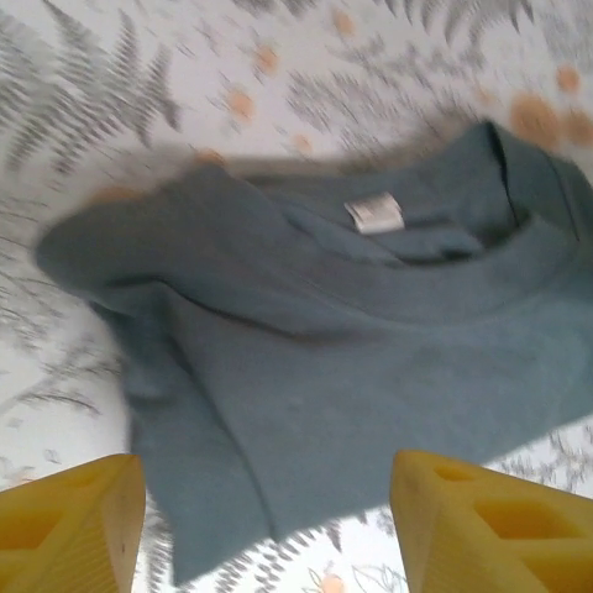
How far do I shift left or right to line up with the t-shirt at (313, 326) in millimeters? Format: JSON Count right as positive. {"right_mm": 20}
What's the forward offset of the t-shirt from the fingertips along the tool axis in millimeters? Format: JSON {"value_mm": 105}
